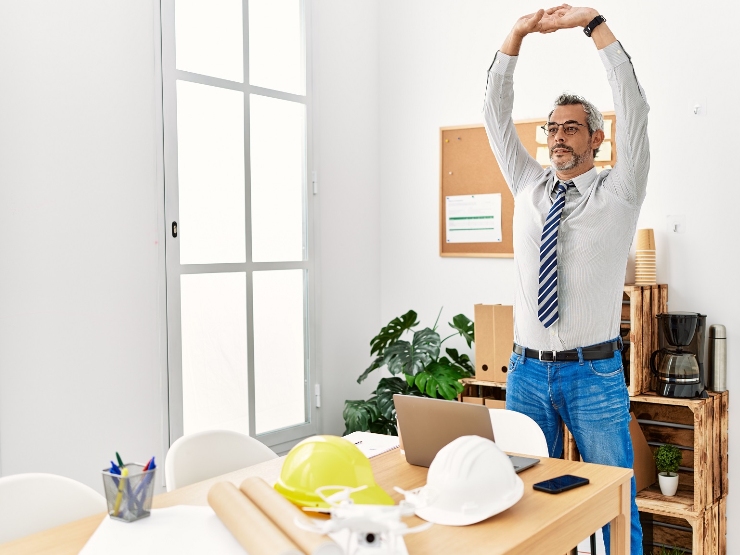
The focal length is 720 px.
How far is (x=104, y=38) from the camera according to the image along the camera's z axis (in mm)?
2699

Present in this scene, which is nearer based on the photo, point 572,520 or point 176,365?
point 572,520

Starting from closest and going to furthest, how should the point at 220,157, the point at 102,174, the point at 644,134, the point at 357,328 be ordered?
1. the point at 644,134
2. the point at 102,174
3. the point at 220,157
4. the point at 357,328

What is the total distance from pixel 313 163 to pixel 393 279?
0.79m

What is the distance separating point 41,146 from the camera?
99.3 inches

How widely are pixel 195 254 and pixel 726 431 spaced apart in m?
2.32

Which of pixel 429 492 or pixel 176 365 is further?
pixel 176 365

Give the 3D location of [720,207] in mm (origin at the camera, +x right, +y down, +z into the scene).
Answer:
(1450, -290, 2930)

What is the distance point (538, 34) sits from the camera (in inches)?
134

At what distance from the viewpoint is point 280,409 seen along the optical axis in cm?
350

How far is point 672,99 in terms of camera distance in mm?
3033

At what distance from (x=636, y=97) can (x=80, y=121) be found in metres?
1.93

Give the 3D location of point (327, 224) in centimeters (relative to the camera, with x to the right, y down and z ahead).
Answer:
(-22, -27, 371)

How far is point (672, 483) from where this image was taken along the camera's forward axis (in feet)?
9.13

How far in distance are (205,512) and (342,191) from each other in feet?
8.18

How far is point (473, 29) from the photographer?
363 centimetres

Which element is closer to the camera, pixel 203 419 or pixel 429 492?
pixel 429 492

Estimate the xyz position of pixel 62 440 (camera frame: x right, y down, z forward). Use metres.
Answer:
(-1.09, 0.58, 2.58)

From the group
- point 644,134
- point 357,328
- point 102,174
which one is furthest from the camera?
point 357,328

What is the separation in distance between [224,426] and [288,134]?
142 centimetres

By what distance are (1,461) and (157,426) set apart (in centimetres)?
61

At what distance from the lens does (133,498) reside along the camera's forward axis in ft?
4.70

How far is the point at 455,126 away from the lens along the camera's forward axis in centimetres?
369
